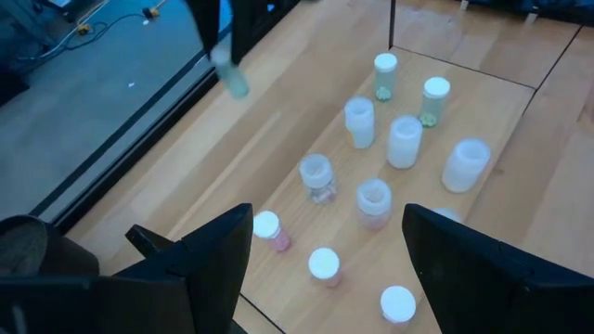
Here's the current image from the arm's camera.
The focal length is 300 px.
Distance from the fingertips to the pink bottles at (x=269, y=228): 183 mm.
